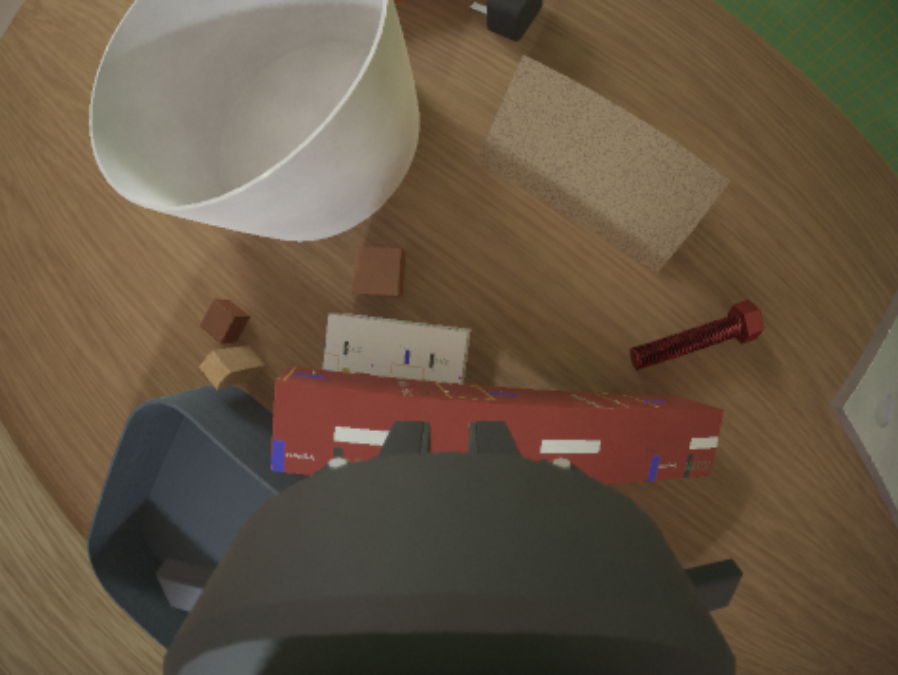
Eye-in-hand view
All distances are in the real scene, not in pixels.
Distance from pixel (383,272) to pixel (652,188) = 179 mm
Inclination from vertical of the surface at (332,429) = 73 degrees
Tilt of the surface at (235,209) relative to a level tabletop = 89 degrees
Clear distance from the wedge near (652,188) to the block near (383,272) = 77 mm
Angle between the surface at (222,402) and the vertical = 0 degrees
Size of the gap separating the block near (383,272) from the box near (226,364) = 88 mm
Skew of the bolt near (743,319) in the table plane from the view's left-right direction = 15 degrees
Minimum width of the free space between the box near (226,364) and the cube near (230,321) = 9 mm
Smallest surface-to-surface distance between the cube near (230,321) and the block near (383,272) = 86 mm
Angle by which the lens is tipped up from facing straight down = 6 degrees
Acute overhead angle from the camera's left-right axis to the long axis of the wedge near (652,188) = 31 degrees
